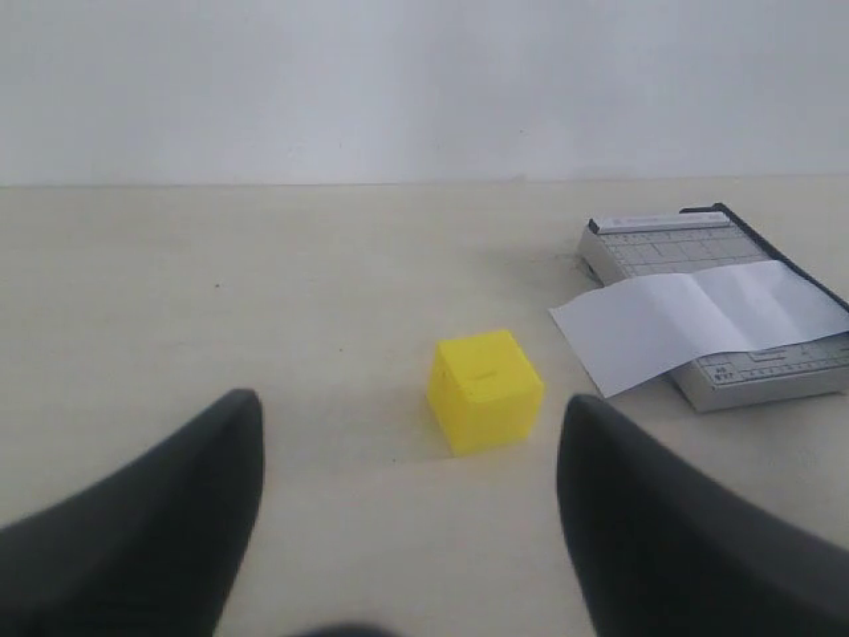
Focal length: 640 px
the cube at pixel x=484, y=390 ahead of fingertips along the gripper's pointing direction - 11 in
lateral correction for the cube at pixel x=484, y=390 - right
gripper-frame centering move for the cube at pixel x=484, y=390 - right by 2 in and down by 6 in
